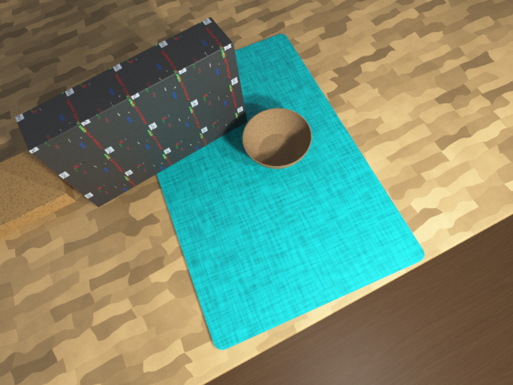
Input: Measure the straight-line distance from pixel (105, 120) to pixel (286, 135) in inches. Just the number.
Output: 9.7
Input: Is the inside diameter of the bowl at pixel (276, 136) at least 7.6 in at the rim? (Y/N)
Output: N
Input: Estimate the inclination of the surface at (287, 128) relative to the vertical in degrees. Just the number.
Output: 38
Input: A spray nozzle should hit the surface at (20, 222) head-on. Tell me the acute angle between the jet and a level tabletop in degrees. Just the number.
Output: 1
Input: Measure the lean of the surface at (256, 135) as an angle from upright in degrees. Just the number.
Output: 36
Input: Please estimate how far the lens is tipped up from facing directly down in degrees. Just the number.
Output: 25
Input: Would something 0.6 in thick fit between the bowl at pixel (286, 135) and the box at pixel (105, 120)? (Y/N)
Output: Y
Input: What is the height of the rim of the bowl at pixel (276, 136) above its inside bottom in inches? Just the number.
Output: 1.3
